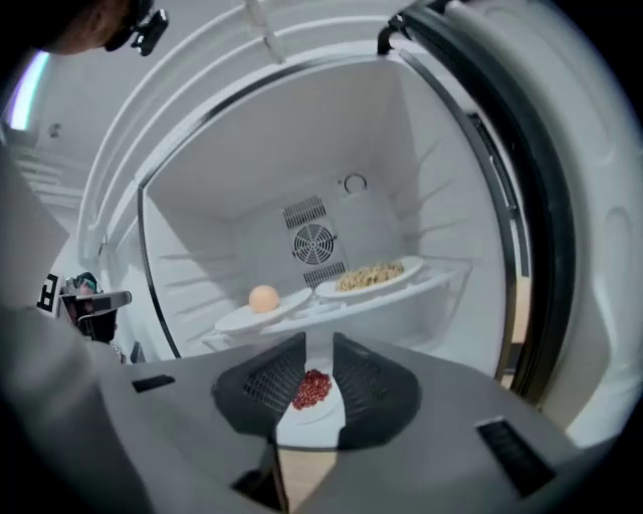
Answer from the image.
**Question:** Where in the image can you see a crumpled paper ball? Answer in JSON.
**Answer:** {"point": null}

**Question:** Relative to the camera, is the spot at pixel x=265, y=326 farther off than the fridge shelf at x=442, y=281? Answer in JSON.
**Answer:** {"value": true}

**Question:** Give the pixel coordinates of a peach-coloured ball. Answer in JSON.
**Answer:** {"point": [264, 298]}

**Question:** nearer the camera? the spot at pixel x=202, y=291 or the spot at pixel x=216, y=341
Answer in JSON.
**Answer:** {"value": "spot at pixel x=216, y=341"}

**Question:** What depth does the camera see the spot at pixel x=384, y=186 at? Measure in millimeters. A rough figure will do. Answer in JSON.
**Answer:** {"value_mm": 266}

